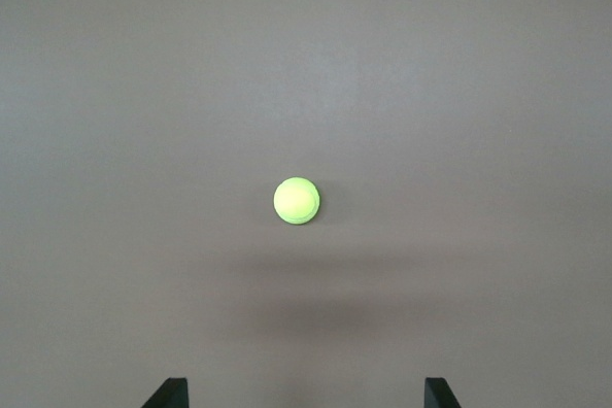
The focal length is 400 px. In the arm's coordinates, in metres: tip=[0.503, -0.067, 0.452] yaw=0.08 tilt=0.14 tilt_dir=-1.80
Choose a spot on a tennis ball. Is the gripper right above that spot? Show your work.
Tennis ball: pixel (296, 200)
Going straight down, the gripper lands at: (338, 208)
Error right in the image ≈ -0.058 m
Error up in the image ≈ 0.020 m
Image right, in the arm's axes = (cos(yaw), sin(yaw)) = (cos(0.08), sin(0.08)) = (0.997, 0.080)
Image up, in the arm's axes = (-sin(yaw), cos(yaw)) = (-0.080, 0.997)
Move = error right × image right + error up × image up = -0.058 × (0.997, 0.080) + 0.020 × (-0.080, 0.997) = (-0.059, 0.015) m
Target = tip + move = (0.503, -0.067) + (-0.059, 0.015) = (0.444, -0.052) m
Length of the move = √((-0.059)² + 0.015²) = 0.061 m
Lined up (within 0.02 m)? 0.061 ≥ 0.02, so no
